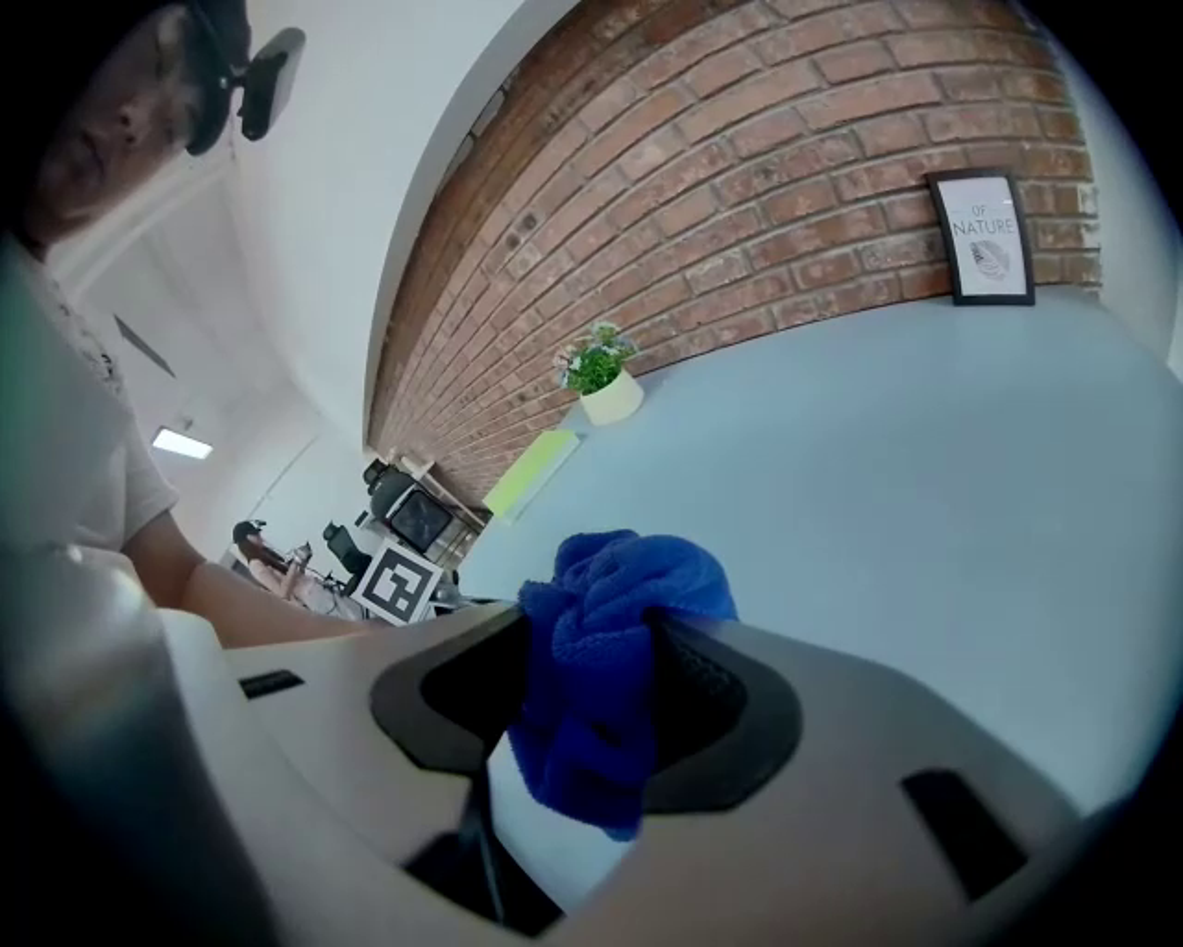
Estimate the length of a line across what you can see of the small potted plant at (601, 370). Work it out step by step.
True span ~ 17.4 cm
Edges: (579, 339), (631, 411)
Apparent span = sqrt((631 - 579)**2 + (411 - 339)**2) = 89 px
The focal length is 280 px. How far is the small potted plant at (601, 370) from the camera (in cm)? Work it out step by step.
Distance from the camera = focal length * true span / apparent span = 280 * 17.4 / 89 = 54.7 cm
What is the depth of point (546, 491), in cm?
55.7
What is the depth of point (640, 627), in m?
0.08
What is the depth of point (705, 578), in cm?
9.1
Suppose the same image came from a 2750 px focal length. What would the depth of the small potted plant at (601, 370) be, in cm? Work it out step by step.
Distance from the camera = focal length * true span / apparent span = 2750 * 17.4 / 89 = 537.6 cm
